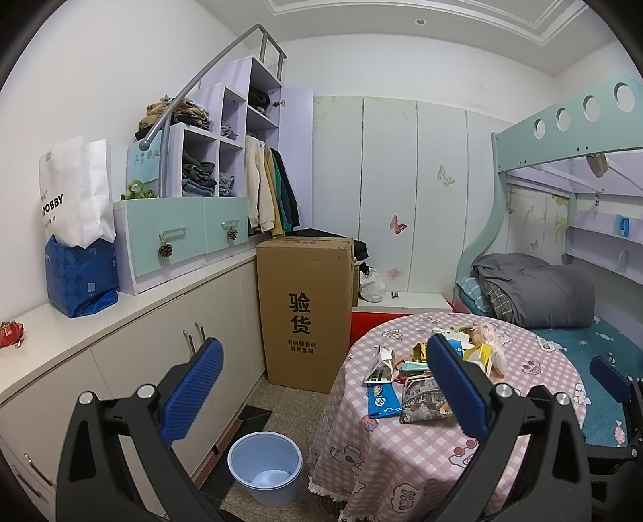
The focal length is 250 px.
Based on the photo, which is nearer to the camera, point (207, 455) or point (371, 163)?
point (207, 455)

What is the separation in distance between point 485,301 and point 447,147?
1.098 metres

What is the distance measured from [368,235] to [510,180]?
3.989 feet

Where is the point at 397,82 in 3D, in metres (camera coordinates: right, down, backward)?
(0.555, -1.387, -1.406)

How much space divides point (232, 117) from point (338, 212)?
38.24 inches

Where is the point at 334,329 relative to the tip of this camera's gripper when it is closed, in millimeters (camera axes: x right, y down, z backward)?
(52, 262, -1049)

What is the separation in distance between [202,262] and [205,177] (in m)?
0.357

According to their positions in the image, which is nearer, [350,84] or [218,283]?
[218,283]

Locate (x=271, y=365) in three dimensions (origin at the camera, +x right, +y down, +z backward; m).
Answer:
(-0.291, 0.549, -1.301)

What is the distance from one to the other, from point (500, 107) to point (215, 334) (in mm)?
2423

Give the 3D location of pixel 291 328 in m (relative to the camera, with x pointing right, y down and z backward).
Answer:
(-0.160, 0.301, -1.213)

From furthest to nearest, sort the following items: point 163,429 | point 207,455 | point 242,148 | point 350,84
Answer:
point 350,84, point 242,148, point 207,455, point 163,429

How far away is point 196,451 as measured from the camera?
662mm

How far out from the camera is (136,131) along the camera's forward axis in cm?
76.4

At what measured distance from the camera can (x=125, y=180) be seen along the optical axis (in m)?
0.781

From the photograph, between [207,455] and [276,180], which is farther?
[276,180]

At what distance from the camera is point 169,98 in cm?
71.4

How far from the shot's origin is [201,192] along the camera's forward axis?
89.1 centimetres

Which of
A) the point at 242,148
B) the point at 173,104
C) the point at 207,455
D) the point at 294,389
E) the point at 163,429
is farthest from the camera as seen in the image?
the point at 294,389

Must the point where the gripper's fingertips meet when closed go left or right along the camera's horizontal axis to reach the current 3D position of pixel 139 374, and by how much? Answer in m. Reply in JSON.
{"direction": "left", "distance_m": 0.497}

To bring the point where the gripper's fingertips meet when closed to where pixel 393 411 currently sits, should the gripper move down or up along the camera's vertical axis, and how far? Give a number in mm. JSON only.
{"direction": "down", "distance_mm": 183}

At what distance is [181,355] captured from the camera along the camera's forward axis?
674 mm

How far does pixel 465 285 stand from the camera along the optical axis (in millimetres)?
1550

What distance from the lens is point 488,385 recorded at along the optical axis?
0.067 m

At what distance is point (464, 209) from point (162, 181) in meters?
1.805

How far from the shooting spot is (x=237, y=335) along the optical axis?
3.427 feet

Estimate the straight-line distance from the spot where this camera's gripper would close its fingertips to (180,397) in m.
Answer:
0.081
